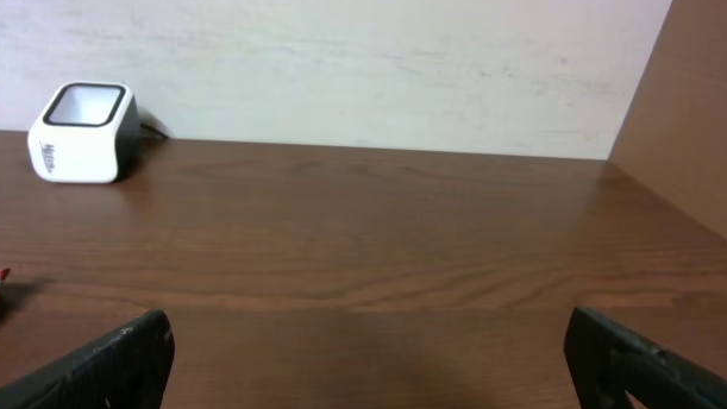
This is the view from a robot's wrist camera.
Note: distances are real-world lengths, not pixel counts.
How far apart, point to point, are the spot at 205,378 and the spot at 687,112?
~63.2 cm

nearer the camera? the spot at 696,169 or the spot at 76,159
The closer one is the spot at 76,159.

what is distance of the spot at 246,345 to the camera
Approximately 27.1 cm.

Depth check: is the spot at 320,148 in front of the spot at 205,378 from the camera's point of view? Yes or no?
No.

does the spot at 639,94 sit further than 100 cm away from the lens
Yes or no?
No.

What is the direct line distance between the spot at 320,148 and the spot at 246,345?
Somewhere around 35.5 cm.

